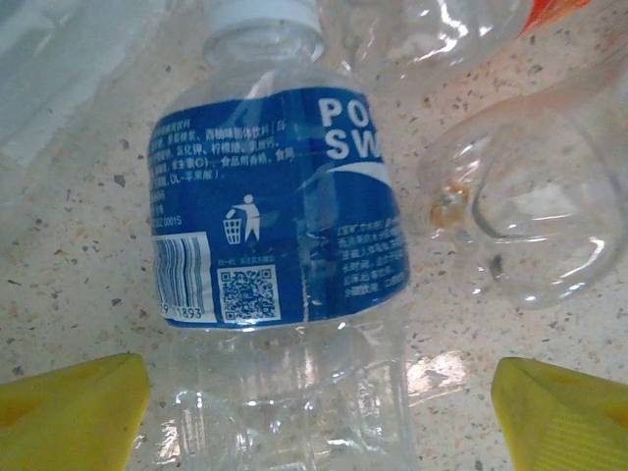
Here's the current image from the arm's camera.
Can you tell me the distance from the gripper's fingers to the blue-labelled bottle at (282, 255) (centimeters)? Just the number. 3.6
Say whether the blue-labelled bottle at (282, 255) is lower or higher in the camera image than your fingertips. higher
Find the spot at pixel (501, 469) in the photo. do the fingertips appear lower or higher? higher
